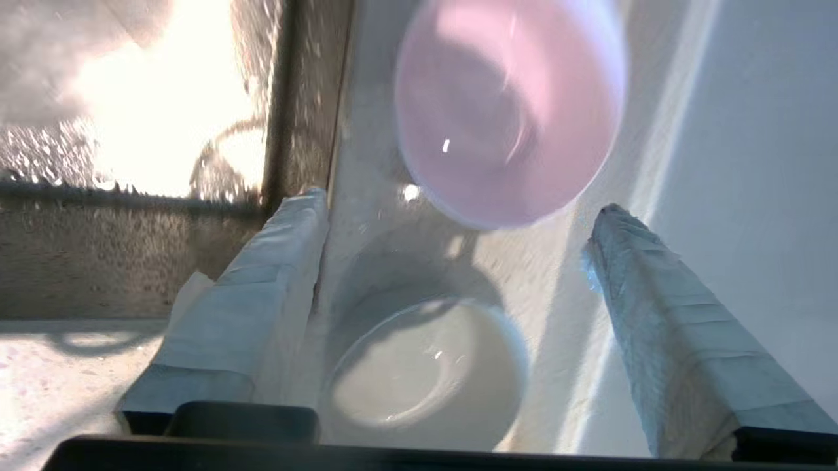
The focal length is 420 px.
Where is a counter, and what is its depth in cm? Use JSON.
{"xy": [78, 393], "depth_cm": 20.6}
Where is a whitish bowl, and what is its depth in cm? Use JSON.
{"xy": [425, 366], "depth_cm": 26.8}
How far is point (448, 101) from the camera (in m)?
0.240
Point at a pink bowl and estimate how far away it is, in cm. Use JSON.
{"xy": [507, 111], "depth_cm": 25.2}
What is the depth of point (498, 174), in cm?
24.4
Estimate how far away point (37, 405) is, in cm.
20.1
